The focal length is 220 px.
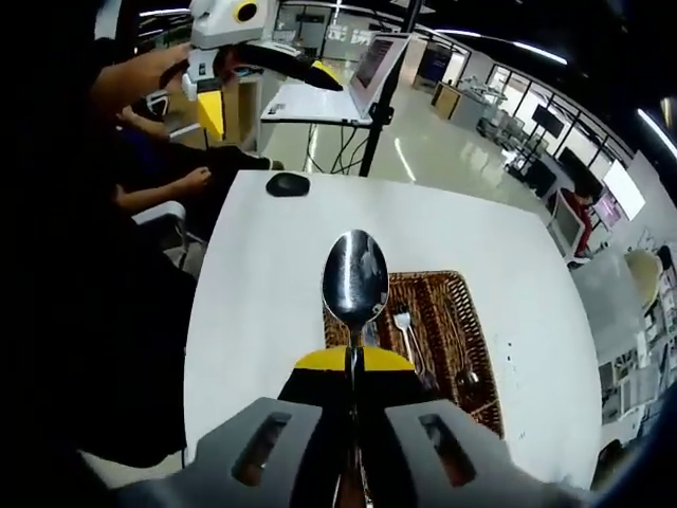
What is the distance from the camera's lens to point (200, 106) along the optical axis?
11.3cm

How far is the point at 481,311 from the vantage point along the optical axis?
0.41m

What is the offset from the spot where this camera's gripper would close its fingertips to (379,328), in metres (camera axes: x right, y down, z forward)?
(0.034, 0.071, 0.203)

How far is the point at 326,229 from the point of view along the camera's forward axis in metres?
0.45

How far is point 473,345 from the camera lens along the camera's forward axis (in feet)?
1.07

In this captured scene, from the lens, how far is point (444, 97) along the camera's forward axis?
3889 mm

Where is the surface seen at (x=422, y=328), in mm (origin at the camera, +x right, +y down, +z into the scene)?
(124, 138, 349)

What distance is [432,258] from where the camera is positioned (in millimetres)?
462

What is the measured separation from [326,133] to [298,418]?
9.023 ft

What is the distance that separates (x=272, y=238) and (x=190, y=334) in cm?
23.3

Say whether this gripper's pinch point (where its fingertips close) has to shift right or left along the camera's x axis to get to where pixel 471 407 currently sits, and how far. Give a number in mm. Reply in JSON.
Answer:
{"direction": "right", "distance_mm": 184}

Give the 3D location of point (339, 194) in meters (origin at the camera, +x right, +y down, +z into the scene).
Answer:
(-0.026, -0.128, 0.523)

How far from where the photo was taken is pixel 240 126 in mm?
1585

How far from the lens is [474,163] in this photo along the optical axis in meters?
2.91

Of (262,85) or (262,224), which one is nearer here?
(262,224)

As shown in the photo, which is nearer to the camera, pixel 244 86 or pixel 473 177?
pixel 244 86

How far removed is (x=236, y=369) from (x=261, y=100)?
81.56 inches

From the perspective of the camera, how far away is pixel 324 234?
43.9 cm

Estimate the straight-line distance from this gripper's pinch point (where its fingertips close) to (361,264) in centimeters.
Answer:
4.9

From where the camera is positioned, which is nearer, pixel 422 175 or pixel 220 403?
pixel 220 403

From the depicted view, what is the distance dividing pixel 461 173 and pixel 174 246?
300.6 centimetres

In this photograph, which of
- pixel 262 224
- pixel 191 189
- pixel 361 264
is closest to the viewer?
pixel 361 264

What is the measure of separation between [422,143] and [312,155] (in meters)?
1.69

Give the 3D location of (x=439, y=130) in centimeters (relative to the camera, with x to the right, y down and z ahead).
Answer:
(162.1, -211.5, 341.2)

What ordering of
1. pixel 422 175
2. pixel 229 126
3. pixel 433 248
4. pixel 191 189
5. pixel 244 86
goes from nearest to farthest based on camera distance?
pixel 433 248
pixel 191 189
pixel 244 86
pixel 229 126
pixel 422 175

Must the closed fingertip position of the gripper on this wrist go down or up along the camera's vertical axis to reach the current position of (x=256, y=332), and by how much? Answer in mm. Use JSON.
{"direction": "down", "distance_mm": 73}

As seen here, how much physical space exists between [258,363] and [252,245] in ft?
0.70
